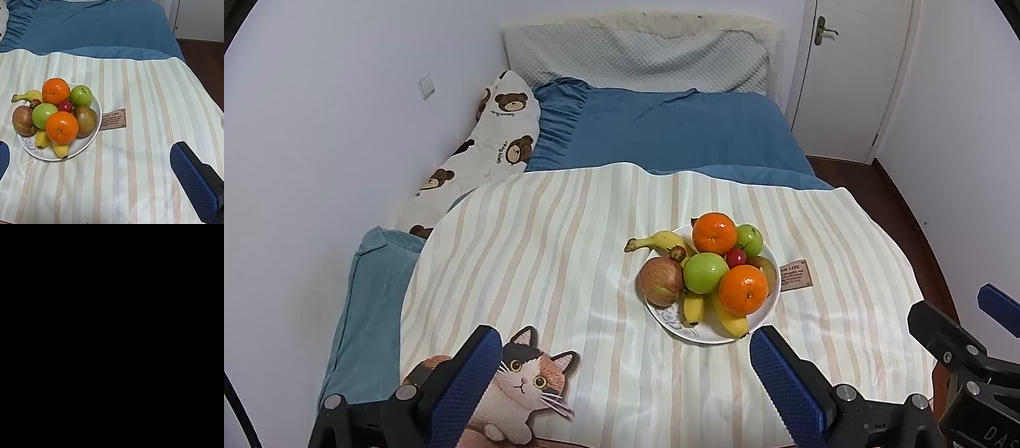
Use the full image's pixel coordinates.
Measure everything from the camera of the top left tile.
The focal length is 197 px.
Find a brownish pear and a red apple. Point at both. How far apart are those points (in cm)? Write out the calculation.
Brownish pear: pixel (86, 120), depth ≈ 38.4 cm
Red apple: pixel (23, 120), depth ≈ 39.7 cm
Gap across the image ≈ 13.4 cm
Depth gap = 39.7 - 38.4 = 1.3 cm
Total distance = √(gap across the image² + depth gap²) = √(13.4² + 1.3²) = 13.5 cm
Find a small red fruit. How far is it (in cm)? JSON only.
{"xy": [65, 106], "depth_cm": 39.6}
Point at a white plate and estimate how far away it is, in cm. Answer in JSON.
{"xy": [95, 108], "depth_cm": 43.7}
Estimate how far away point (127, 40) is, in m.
1.141
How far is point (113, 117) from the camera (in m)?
0.419
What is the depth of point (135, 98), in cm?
44.9
